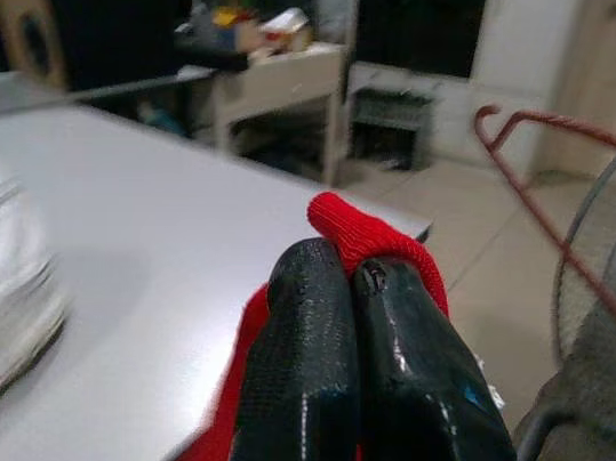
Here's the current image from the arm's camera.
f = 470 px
Find the red cloth and give the pixel. column 375, row 237
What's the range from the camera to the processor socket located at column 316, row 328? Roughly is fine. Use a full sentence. I can't find the processor socket in this picture.
